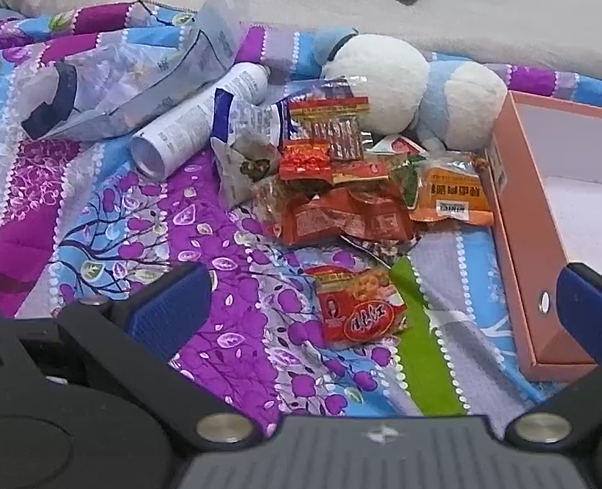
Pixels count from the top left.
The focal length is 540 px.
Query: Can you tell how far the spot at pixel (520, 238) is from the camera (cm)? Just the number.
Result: 49.4
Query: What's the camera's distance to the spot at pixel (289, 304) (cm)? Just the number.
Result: 47.0
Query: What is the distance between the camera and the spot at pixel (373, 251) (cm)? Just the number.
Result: 53.4
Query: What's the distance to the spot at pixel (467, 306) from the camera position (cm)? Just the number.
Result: 50.8
